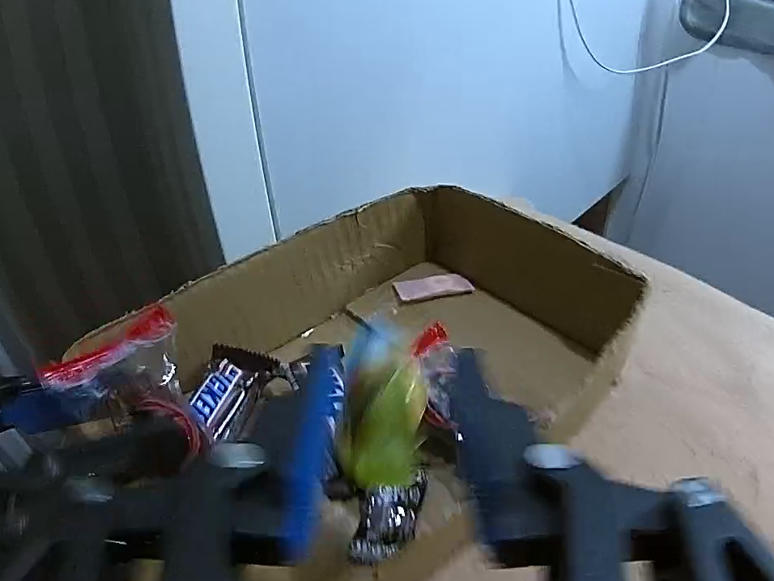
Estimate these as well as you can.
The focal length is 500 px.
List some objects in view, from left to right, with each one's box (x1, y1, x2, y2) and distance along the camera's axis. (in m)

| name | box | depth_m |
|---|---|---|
| dark chocolate bar | [189, 344, 285, 443] | 0.226 |
| dark chocolate bar | [349, 467, 427, 565] | 0.186 |

